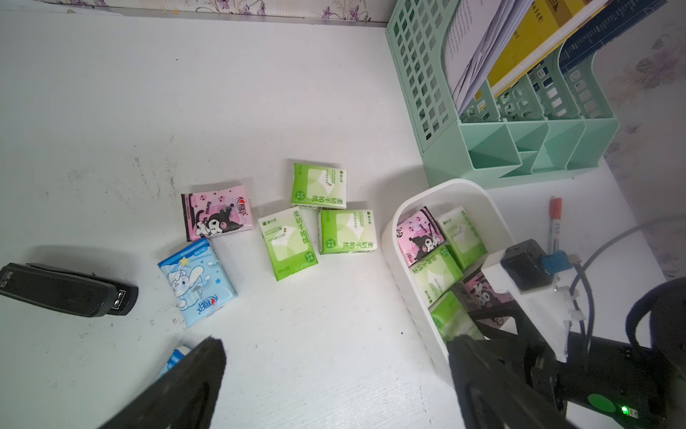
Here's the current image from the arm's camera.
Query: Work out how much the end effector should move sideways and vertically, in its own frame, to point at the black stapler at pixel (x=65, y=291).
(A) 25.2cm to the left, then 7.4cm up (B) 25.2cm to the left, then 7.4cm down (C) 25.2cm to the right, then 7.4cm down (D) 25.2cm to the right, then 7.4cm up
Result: B
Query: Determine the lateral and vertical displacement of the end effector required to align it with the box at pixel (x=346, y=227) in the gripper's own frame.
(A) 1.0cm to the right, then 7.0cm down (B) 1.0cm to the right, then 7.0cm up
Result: A
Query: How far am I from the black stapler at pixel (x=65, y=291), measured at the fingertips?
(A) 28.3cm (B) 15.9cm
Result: A
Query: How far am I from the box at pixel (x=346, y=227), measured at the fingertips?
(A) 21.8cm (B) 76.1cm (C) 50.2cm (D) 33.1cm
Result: A
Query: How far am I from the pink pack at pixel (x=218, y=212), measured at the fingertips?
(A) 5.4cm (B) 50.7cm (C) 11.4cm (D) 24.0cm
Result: D
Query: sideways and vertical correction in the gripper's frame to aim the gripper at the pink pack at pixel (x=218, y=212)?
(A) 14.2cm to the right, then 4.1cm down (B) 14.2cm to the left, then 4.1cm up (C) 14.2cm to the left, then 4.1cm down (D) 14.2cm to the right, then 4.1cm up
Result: C
